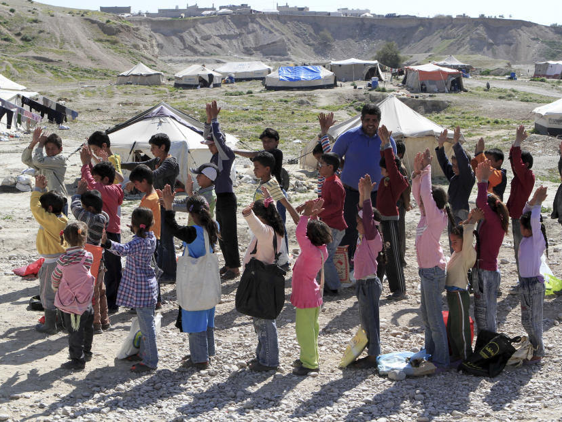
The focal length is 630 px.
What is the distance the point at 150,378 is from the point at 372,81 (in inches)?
1678

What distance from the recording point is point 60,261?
17.0 ft

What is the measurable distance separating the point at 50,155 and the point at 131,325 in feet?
7.37

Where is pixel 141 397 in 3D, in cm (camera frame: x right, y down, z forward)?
(-106, 142, 482)

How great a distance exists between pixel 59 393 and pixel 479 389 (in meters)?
3.24

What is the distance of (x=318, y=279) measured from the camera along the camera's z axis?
6.96 metres

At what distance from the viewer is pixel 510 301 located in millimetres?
6984

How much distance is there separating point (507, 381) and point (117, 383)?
3.13m

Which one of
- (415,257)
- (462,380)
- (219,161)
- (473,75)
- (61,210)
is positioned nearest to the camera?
(462,380)

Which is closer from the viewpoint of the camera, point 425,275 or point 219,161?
point 425,275

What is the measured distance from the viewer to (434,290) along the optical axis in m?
5.11

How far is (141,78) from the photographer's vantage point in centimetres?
5236

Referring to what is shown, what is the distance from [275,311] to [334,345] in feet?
3.73

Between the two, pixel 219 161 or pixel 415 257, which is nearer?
pixel 219 161

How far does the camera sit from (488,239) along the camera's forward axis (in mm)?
5407

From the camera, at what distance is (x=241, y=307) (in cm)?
503

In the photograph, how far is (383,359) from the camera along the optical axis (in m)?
5.31

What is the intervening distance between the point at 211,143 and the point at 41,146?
1843 millimetres

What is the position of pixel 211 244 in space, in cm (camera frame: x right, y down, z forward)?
(-57, 27, 515)

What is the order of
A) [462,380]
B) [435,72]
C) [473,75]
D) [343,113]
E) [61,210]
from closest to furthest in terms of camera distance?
[462,380] → [61,210] → [343,113] → [435,72] → [473,75]

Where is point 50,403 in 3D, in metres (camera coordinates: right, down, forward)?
(-1.69, 1.41, 4.68)

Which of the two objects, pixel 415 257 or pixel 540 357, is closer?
pixel 540 357

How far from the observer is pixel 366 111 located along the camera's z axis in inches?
279
